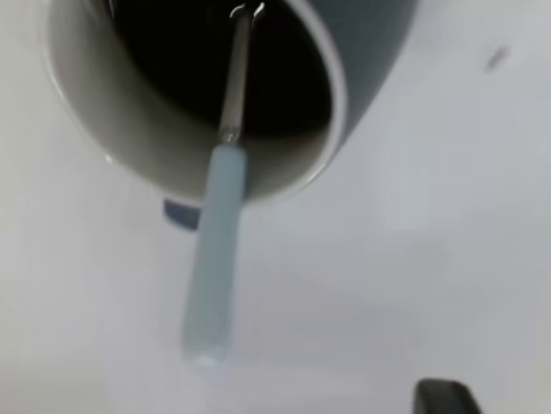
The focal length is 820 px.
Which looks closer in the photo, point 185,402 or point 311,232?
point 311,232

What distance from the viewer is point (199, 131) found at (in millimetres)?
247

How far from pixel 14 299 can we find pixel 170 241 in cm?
11.9

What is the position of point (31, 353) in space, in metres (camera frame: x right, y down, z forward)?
(-0.143, 0.086, 0.482)

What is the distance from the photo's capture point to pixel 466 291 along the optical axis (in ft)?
1.18

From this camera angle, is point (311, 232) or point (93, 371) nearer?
point (311, 232)

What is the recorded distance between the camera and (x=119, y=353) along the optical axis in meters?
0.46

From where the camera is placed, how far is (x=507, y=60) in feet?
0.92

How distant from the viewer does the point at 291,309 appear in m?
0.40

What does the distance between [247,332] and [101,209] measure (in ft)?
0.32

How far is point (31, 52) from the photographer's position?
1.095 feet

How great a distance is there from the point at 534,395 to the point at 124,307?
0.682ft

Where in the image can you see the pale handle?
[214,268]

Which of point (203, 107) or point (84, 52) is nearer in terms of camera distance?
point (84, 52)

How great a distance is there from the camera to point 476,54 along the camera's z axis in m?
0.28

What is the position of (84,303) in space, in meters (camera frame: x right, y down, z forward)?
(-0.102, 0.051, 0.437)

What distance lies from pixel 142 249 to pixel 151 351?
7.8 centimetres

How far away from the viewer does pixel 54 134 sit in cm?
36.1
